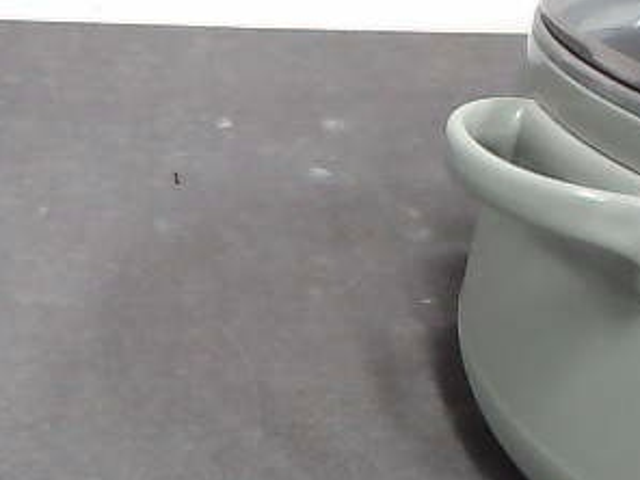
(1) How far apart, point to point, are the point at <511, 334> and the point at <24, 225>? Report lengths in cm. Roughly is fine. Reply in plain English.
Solution: Measured in 3D, the distance from the point at <511, 334> to the point at <24, 225> is 26 cm.
(2) I need to know which of the point at <511, 334> and the point at <61, 98> is farther from the camera. Reply in plain English.
Solution: Measured from the camera, the farther of the point at <511, 334> and the point at <61, 98> is the point at <61, 98>.
(3) How far from the camera would you say the point at <591, 411> is? Report lengths in cm. Roughly is fine. Reply in plain English.
Solution: Measured from the camera, the point at <591, 411> is 26 cm away.
(4) Let me check the distance from the point at <582, 271> to the point at <128, 301>. Report lengths in cm. Roughly is fine. Reply in plain English.
Solution: As the crow flies, the point at <582, 271> to the point at <128, 301> is 21 cm.
(5) Need depth of the point at <414, 325> from the camera. Report lengths in cm. Roughly is fine. Reply in plain English.
Solution: The point at <414, 325> has a depth from the camera of 40 cm.
(6) Let me know the depth of the point at <24, 225>. Report lengths in cm. Roughly is fine. Reply in plain English.
Solution: The camera is separated from the point at <24, 225> by 45 cm.
(7) How long would a straight line from the point at <61, 98> to the point at <591, 411> be? Report lengths in cm. Roughly is fine. Reply in plain English.
Solution: A straight line from the point at <61, 98> to the point at <591, 411> would be 44 cm long.
